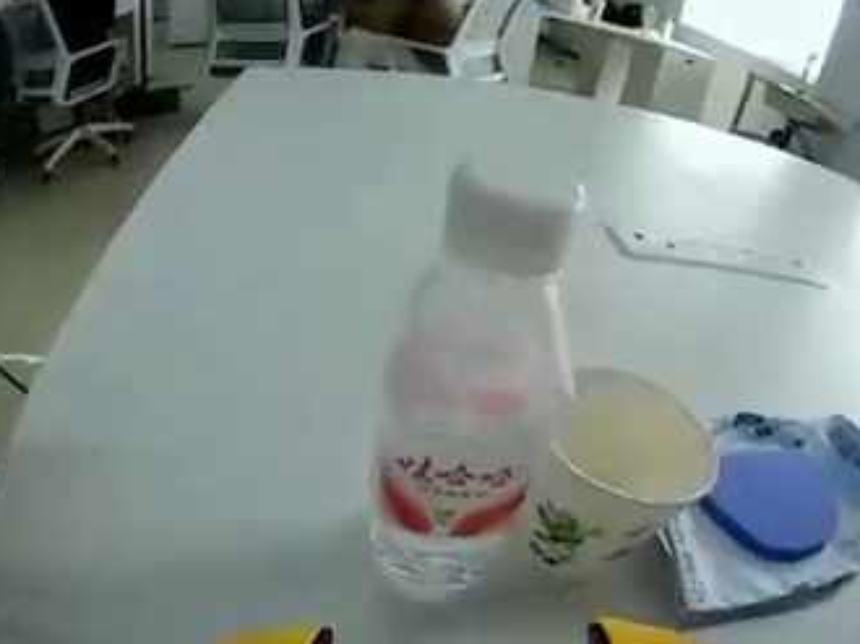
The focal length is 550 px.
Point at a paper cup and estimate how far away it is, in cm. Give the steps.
Position in the image: (629, 460)
Endpoints: (580, 577), (662, 388)
Size in pixels = sqrt((662 - 580)^2 + (577 - 388)^2) = 206 px
Actual size: about 8.7 cm
Depth = focal length * actual size / size in pixels = 550 * 8.7 / 206 = 23.2 cm
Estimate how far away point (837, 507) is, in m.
0.281
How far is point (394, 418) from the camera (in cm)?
14.7
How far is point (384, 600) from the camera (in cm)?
21.8
